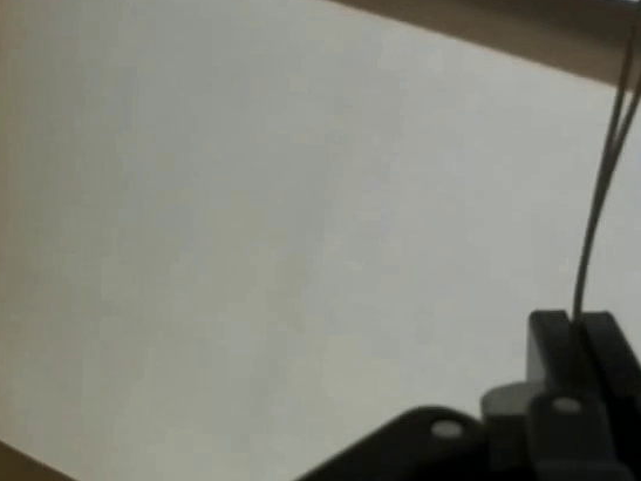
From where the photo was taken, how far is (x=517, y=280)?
0.765 feet

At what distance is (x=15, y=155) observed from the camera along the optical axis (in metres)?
0.28

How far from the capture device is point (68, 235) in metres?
0.28

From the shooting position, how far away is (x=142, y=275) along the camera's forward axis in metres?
0.27

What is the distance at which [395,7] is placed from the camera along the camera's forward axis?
0.23 meters

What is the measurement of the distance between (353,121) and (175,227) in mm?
65

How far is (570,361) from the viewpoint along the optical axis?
5.52 inches

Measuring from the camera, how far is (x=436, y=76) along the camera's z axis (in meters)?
0.23

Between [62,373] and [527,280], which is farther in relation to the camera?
[62,373]

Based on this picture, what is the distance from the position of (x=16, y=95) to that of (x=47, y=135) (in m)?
0.01

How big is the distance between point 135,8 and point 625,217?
0.489ft

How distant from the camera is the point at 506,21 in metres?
0.22

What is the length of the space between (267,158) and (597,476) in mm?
167

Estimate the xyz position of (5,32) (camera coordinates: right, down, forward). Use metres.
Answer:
(-0.092, -0.062, 0.270)

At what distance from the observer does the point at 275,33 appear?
0.792ft

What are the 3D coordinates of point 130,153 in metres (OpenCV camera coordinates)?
(-0.055, -0.026, 0.264)

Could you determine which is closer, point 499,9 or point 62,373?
point 499,9

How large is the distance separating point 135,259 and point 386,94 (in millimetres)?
95

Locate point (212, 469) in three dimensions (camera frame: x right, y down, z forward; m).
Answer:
(-0.034, 0.074, 0.280)

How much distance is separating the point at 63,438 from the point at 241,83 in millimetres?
137
